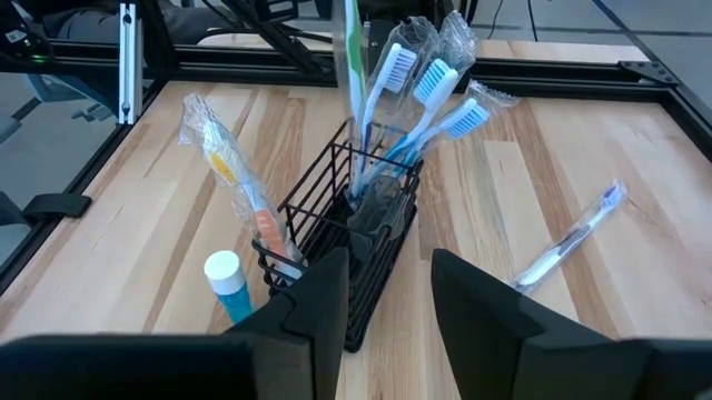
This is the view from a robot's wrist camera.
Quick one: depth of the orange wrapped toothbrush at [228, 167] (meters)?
0.165
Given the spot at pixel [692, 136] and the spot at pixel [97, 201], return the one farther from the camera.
spot at pixel [692, 136]
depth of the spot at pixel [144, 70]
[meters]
0.519
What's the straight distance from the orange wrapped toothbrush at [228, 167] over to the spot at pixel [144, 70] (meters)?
0.466
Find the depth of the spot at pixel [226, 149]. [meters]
0.158
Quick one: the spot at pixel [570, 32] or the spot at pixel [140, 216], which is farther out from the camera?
spot at pixel [570, 32]
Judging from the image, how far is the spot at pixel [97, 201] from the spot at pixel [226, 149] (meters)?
0.310
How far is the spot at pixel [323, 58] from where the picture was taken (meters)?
0.519
